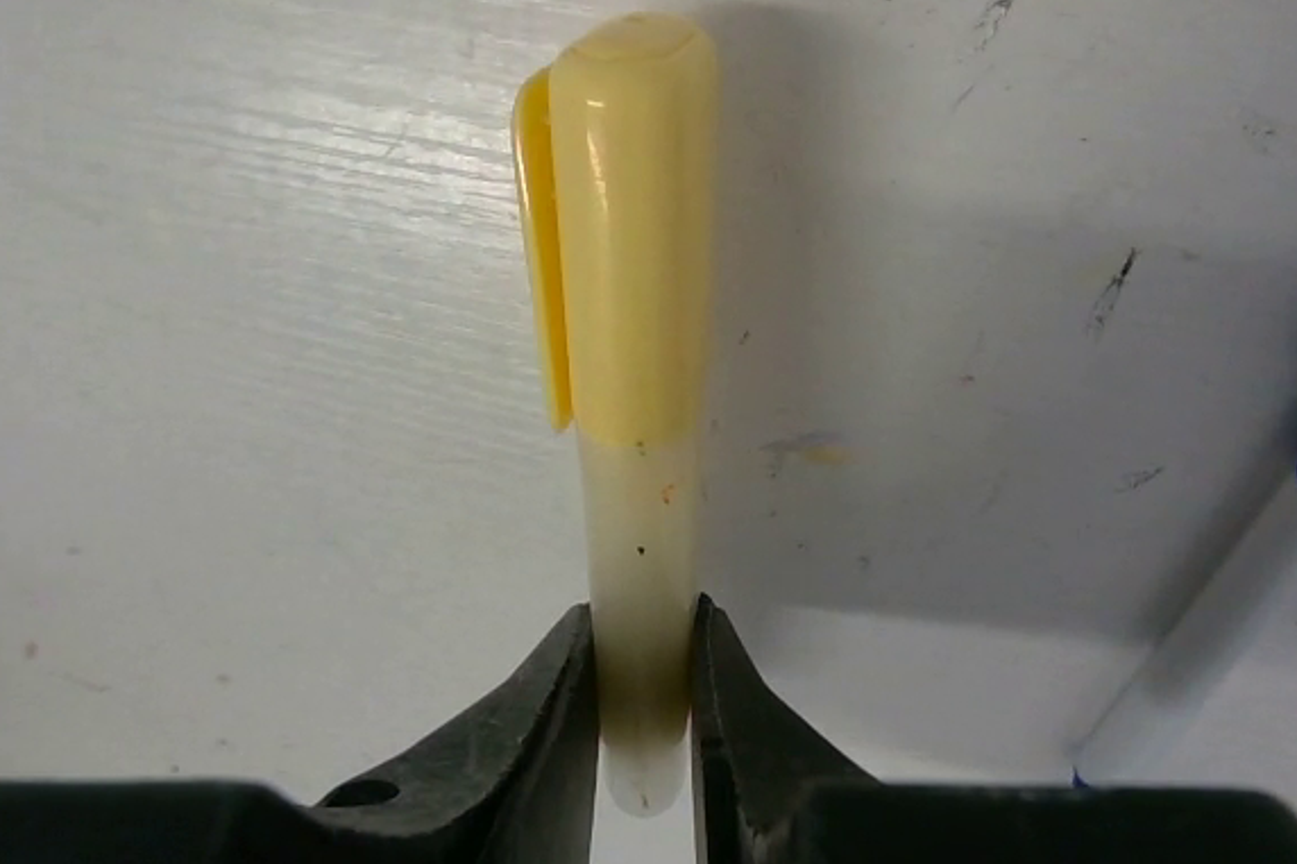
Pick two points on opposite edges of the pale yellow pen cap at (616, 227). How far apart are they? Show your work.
Actual size ≈ 2.2 cm
Edges: (525, 224), (711, 231)
Apparent size = sqrt((711 - 525)^2 + (231 - 224)^2) = 186 px
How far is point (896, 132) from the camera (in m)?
0.10
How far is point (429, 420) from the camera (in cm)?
14.9
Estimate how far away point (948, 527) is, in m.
0.14
